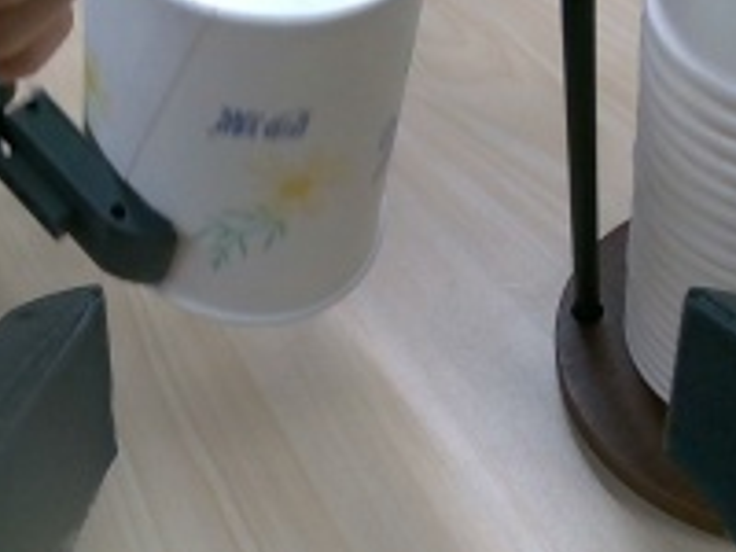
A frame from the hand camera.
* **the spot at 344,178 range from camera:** 14.1 centimeters
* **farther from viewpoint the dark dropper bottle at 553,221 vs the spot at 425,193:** can't see any dark dropper bottle
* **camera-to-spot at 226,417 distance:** 24.5 centimeters
